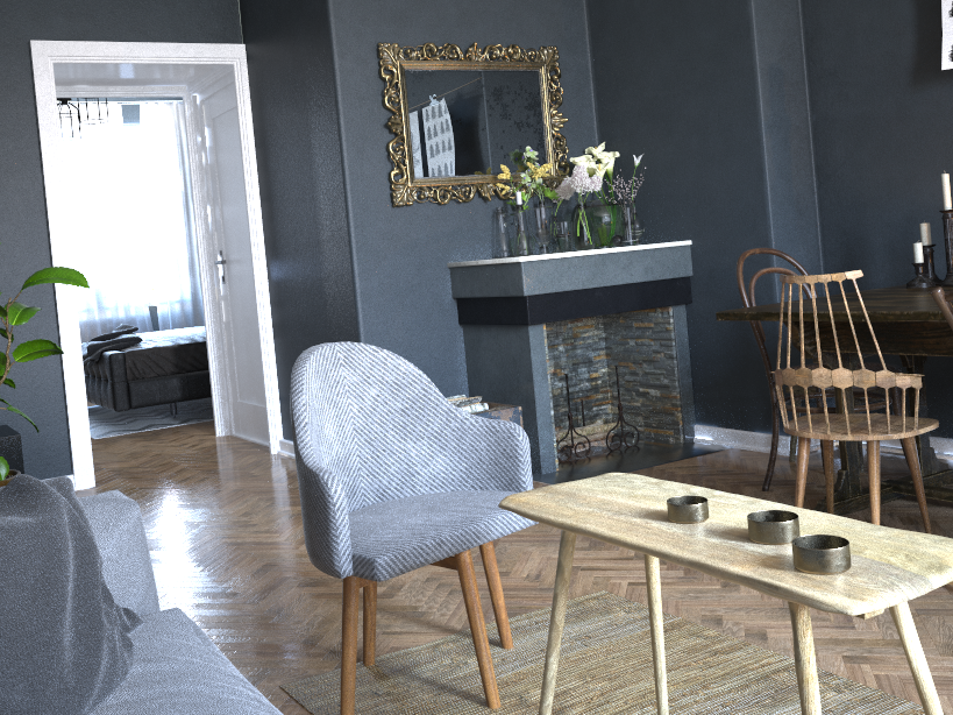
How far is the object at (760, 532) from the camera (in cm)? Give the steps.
Endpoints: (668, 498), (850, 567)
Real size ≈ 28.3 cm
Size in pixels = √((850 − 668)² + (567 − 498)²) = 195 px
Focal length ≈ 1030 px
Distance = focal length × real size ÷ size in pixels = 1030 × 28.3 ÷ 195 = 149.5 cm
